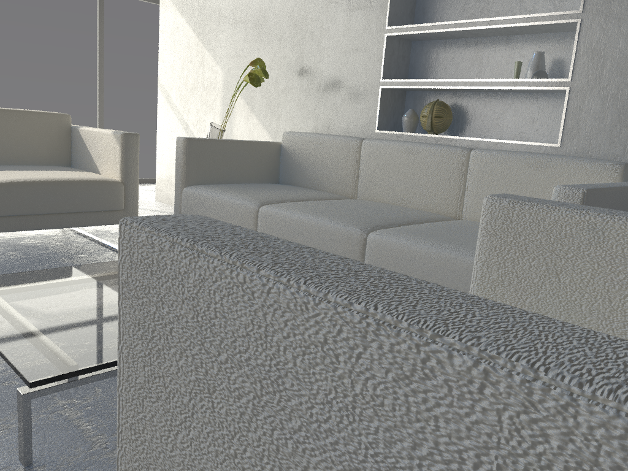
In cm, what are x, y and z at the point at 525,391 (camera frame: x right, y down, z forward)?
(9, 7, 23)

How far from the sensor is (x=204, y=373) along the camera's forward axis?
40 cm

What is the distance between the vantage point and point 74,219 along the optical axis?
2.47 m

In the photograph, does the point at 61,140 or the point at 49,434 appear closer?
the point at 49,434

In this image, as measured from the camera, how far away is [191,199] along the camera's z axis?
8.27ft

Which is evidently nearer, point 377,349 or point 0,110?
point 377,349

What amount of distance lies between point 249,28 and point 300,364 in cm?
342

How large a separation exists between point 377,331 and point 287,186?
2534 mm

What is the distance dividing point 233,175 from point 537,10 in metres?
1.60

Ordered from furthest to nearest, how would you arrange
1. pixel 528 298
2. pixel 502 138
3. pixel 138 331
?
1. pixel 502 138
2. pixel 528 298
3. pixel 138 331

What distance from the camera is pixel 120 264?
0.49 meters

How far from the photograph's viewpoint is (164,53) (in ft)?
13.6

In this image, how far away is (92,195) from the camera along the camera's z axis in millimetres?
2493

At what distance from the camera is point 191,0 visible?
3.84m

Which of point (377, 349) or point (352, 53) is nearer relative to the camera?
point (377, 349)

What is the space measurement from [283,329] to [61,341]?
1.00 meters

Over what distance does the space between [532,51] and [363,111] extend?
0.85 metres

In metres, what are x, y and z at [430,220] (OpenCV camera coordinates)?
(0.45, -0.06, 2.11)

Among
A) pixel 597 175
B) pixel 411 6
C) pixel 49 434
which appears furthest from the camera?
pixel 411 6

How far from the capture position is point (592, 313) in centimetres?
83

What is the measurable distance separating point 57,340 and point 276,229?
1.05 meters

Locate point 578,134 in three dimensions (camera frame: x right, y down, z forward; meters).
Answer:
(1.02, -0.39, 2.10)

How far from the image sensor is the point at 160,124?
14.0 feet
